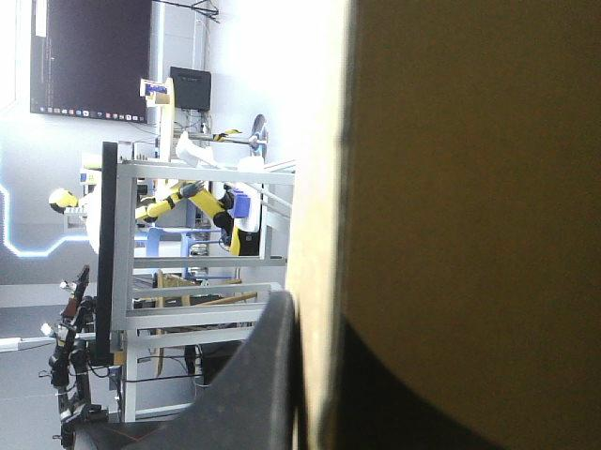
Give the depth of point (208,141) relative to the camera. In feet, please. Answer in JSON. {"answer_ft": 15.1}
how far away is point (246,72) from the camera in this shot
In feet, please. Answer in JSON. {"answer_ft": 15.1}
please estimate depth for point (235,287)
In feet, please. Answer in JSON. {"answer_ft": 9.9}
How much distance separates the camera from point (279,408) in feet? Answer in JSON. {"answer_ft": 0.2}
